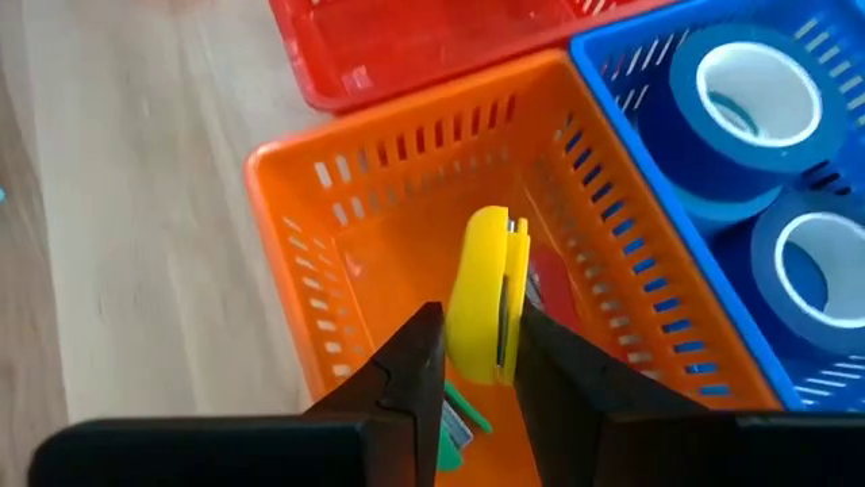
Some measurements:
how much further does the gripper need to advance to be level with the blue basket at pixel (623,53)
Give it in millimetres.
Close to 77mm.

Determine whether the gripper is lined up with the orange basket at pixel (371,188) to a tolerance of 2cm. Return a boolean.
False

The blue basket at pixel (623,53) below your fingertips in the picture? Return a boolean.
False.

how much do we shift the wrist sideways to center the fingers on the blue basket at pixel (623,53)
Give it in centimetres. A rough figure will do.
Estimate: 6cm to the right.

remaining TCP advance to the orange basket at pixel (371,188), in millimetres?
66mm forward.

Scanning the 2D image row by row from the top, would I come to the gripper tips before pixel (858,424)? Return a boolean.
True.

